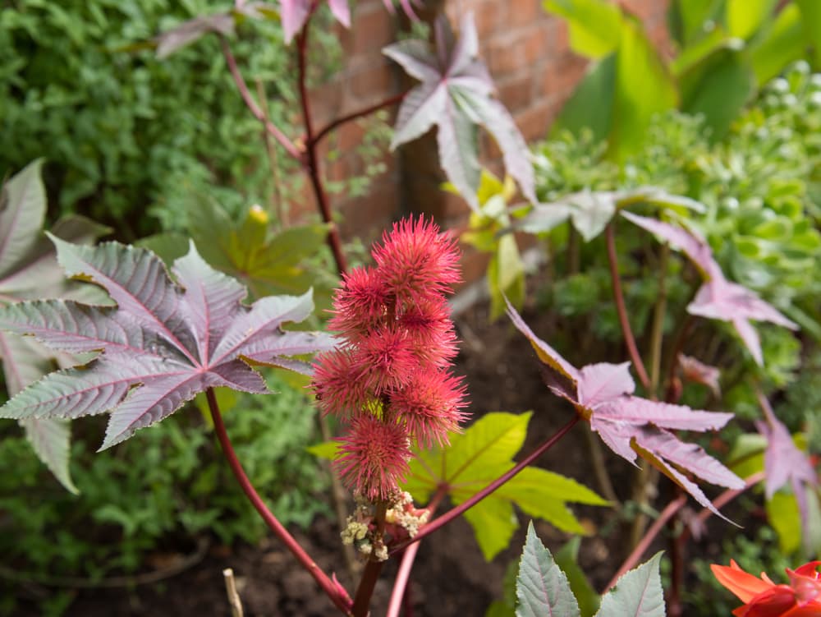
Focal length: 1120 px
How far off is the green palmate leaf near (x=485, y=468) from whoever took this picture, in meters?
Approximately 0.583 m

How far off is pixel (x=333, y=407) from whoever took this picture, in meters?
Approximately 0.430 m

How far off is the palmate leaf near (x=634, y=417) from whoever took this picture, in meters?
Approximately 0.508 m

How far off is the reddish plant stalk near (x=311, y=155) from whoever took this picture, in meters?
Approximately 0.685 m

How far off is pixel (x=116, y=75) from whoever took this picture, in meters?
Approximately 0.890 m

How far off is pixel (x=457, y=124) from whoever took this picture, in meters?
Approximately 0.698 m

Tell me the distance between the camera and pixel (x=5, y=262). [meters]
Approximately 0.620 m

What distance is there between pixel (x=116, y=75) and the green palmate leaf near (x=485, y=468), in meters?
Approximately 0.490 m

